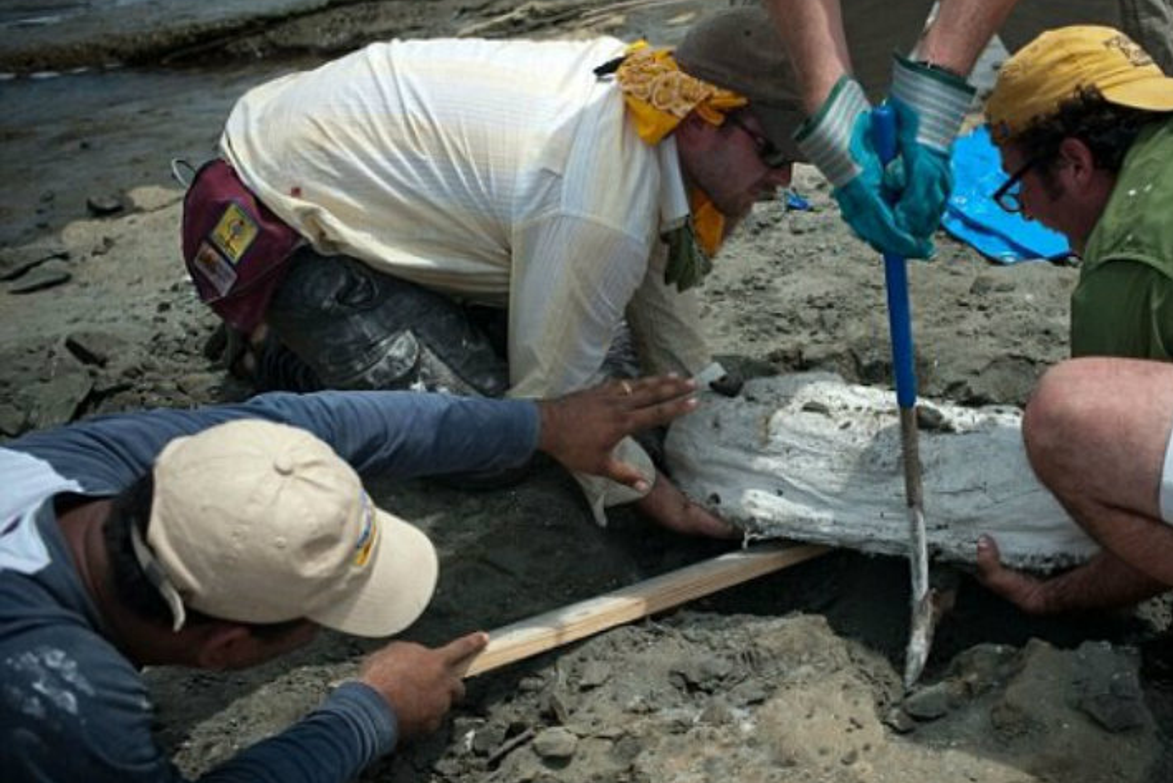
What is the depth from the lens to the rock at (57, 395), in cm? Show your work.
Opposite edges: (22, 421), (92, 376)
Physical span across the line of sight ≈ 22.5 cm
Span in pixels = √((92 − 22)² + (421 − 376)²) = 83 px
Focal length ≈ 1320 px
Depth = focal length × physical span ÷ span in pixels = 1320 × 22.5 ÷ 83 = 357.8 cm
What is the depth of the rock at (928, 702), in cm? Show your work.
Opposite edges: (902, 703), (952, 702)
Physical span across the line of sight ≈ 9.3 cm
Span in pixels = √((952 − 902)² + (703 − 702)²) = 50 px
Depth = focal length × physical span ÷ span in pixels = 1320 × 9.3 ÷ 50 = 245.5 cm
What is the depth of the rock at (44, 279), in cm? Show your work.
Opposite edges: (8, 291), (70, 270)
Physical span across the line of sight ≈ 22.1 cm
Span in pixels = √((70 − 8)² + (291 − 270)²) = 65 px
Depth = focal length × physical span ÷ span in pixels = 1320 × 22.1 ÷ 65 = 448.8 cm
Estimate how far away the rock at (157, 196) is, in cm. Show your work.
Opposite edges: (127, 200), (182, 195)
Physical span across the line of sight ≈ 22.1 cm
Span in pixels = √((182 − 127)² + (200 − 195)²) = 55 px
Depth = focal length × physical span ÷ span in pixels = 1320 × 22.1 ÷ 55 = 530.4 cm
